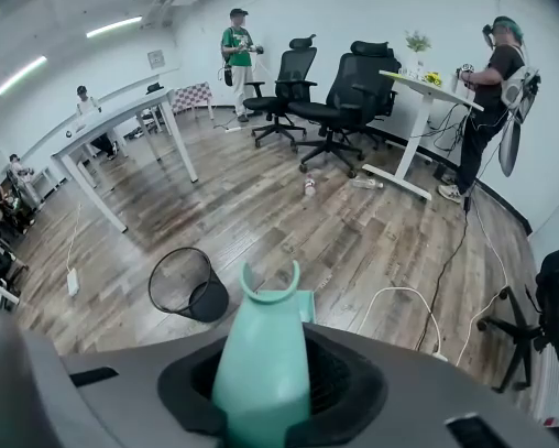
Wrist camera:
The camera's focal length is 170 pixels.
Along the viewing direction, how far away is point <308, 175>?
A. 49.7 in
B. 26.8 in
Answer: A. 49.7 in
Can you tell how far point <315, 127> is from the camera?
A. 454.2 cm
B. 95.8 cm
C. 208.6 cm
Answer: C. 208.6 cm
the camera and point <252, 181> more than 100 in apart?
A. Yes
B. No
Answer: B. No
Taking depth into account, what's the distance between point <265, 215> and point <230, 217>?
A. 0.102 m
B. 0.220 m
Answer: B. 0.220 m
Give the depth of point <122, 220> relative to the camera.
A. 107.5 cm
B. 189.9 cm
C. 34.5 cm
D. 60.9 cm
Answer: A. 107.5 cm
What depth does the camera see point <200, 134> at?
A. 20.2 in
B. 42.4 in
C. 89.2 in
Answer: C. 89.2 in
